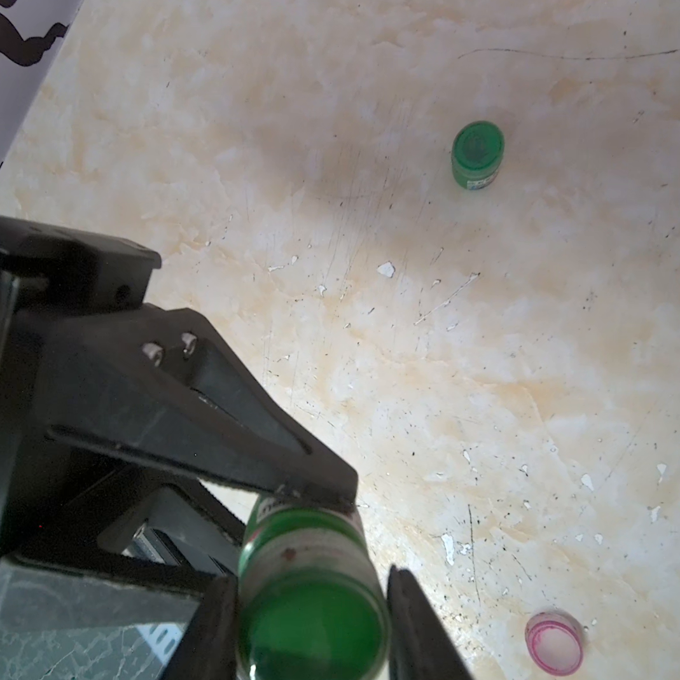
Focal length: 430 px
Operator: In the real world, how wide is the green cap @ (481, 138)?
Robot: 3.3 cm
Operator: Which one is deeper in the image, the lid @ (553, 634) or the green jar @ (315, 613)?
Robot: The lid
